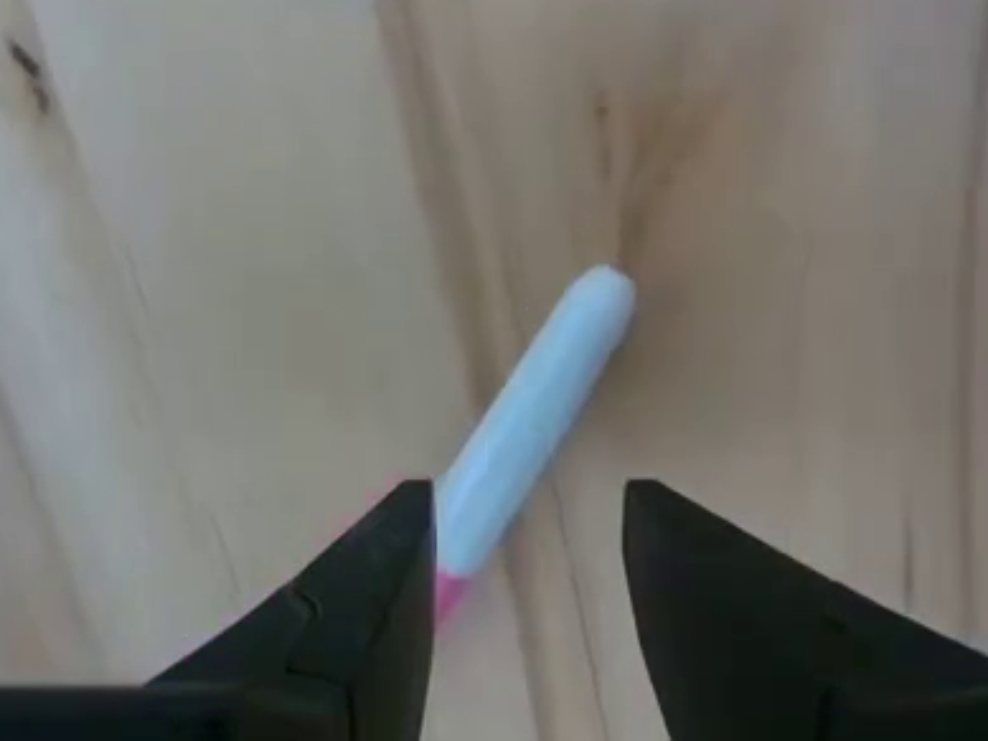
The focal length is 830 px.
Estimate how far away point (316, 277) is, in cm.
12.5
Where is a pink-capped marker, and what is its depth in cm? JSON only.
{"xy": [483, 488], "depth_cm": 12.4}
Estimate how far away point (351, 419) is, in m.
0.130
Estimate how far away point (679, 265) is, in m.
0.119
